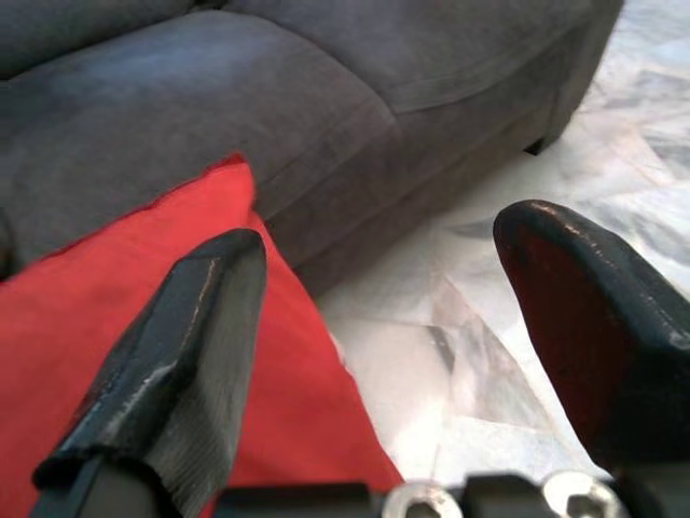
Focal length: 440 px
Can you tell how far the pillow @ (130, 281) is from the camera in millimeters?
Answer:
374 mm
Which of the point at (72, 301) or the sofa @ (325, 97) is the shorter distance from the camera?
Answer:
the point at (72, 301)
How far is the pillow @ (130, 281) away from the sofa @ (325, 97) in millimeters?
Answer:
346 mm
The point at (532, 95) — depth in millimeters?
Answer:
821 mm
